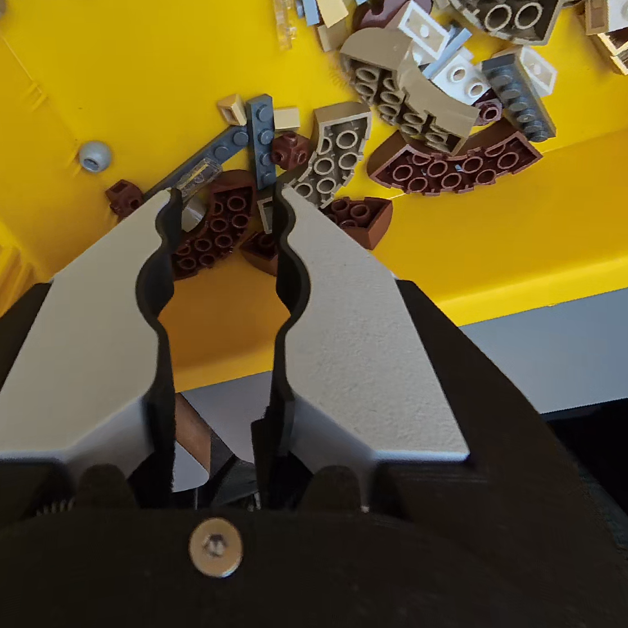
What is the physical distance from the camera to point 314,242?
10.6 cm

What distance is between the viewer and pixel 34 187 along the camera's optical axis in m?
0.109

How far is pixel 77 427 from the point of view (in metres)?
0.065

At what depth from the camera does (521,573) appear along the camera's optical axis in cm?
6.3

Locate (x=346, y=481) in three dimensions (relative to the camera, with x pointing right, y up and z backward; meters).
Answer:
(0.003, -0.021, -0.066)

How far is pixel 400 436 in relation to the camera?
0.073 meters

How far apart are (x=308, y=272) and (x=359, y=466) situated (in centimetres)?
4.1

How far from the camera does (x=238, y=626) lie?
0.164ft

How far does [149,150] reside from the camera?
0.449 ft

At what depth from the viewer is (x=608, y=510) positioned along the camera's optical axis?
0.613 m

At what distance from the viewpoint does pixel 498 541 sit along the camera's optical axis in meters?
0.065

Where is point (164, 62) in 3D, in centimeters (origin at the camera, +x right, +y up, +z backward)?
(-4.4, 7.4, -11.6)

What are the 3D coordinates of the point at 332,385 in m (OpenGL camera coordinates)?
(0.002, -0.010, -0.078)
